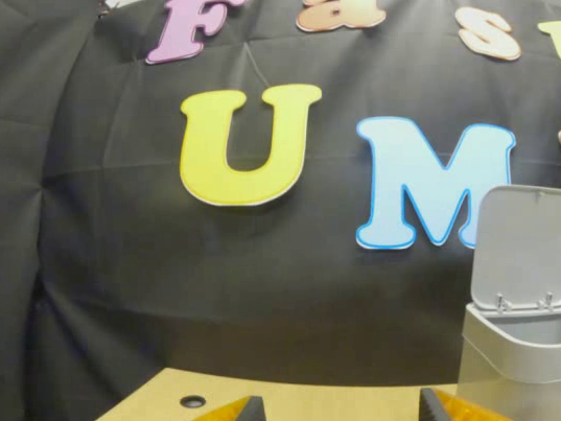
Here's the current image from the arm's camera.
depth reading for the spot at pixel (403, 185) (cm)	69.4
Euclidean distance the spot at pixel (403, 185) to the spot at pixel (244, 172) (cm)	35.2
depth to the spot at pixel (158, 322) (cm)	73.2
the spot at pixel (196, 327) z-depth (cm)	71.8
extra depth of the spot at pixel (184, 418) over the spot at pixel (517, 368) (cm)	24.6
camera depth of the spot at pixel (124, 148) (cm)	80.1
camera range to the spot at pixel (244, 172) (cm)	74.3
